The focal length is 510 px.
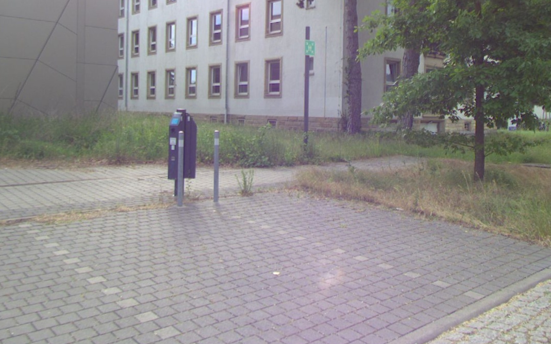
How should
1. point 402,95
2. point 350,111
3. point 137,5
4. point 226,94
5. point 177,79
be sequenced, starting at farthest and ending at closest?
point 137,5 → point 177,79 → point 226,94 → point 350,111 → point 402,95

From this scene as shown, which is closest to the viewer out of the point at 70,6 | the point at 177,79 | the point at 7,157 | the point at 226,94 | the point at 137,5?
the point at 7,157

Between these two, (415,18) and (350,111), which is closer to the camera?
(415,18)

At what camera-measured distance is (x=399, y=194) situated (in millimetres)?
8313

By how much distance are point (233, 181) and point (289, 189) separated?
1197 mm

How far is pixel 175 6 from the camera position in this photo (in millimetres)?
36697

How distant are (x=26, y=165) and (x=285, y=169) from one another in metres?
5.69

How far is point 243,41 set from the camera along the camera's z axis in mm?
30910

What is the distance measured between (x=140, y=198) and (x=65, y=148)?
17.0 ft

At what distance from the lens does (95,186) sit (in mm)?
9013

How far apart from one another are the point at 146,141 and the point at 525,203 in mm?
8780

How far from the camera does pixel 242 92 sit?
31.5 metres

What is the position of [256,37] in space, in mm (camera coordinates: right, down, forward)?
(-1144, -7762, 29997)

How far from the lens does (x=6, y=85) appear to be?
15.2 m

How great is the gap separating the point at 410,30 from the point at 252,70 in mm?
21592

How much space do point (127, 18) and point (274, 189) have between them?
37.9 m

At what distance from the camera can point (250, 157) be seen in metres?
12.7

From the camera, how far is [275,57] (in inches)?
1131

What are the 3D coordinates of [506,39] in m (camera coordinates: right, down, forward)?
(3.85, -2.13, 8.45)

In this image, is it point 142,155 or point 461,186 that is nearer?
point 461,186

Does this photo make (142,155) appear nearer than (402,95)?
No

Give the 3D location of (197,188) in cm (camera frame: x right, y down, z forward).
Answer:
(-139, 27, 912)

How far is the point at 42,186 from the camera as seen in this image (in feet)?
28.8
